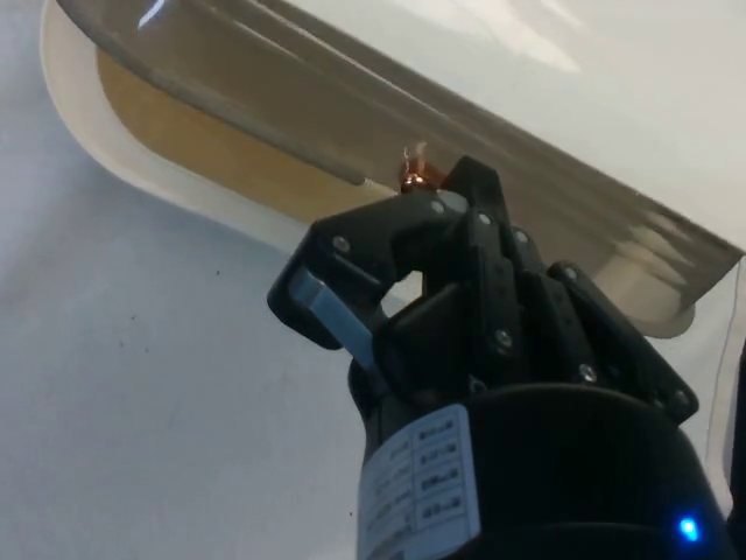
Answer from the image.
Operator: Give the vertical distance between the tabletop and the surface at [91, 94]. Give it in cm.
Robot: 13.6
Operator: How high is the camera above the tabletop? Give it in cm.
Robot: 49.7
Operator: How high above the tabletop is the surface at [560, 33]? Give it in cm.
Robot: 2.9
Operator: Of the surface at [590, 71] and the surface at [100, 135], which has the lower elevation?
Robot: surface at [590, 71]
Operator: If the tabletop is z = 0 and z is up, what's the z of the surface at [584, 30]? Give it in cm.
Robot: 2.8
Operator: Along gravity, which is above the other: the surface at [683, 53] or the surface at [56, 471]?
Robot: surface at [683, 53]
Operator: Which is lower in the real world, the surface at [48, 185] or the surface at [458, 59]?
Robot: surface at [48, 185]
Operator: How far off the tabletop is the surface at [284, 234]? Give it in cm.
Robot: 13.6
